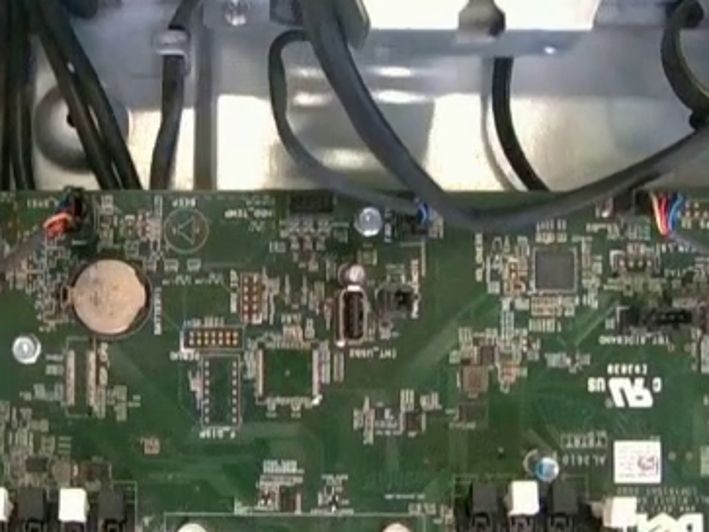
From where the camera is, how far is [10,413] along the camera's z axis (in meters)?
0.200

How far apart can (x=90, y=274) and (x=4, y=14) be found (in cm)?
8.8

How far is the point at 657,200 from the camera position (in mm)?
212

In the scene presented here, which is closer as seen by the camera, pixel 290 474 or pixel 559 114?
pixel 290 474

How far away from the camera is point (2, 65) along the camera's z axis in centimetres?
22.6

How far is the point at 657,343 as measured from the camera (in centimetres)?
22.5

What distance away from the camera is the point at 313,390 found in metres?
0.211

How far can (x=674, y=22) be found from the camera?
22.7 cm

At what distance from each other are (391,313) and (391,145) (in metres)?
0.059

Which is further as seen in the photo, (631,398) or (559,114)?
(559,114)

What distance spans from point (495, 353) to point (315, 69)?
9.8 cm

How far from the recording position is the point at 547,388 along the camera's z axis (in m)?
0.220

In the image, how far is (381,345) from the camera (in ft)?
0.707

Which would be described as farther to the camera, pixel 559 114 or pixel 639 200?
pixel 559 114

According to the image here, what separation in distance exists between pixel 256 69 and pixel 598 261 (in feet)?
0.369

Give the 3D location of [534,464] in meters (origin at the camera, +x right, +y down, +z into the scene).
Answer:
(0.049, 0.054, 0.215)

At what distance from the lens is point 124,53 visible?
0.234 metres

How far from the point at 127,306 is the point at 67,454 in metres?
0.044

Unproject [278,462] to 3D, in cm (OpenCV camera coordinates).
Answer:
(-2.1, 5.4, 20.8)

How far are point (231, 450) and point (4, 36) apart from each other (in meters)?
0.140

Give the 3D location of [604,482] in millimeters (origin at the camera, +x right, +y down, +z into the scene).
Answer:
(68, 60, 218)
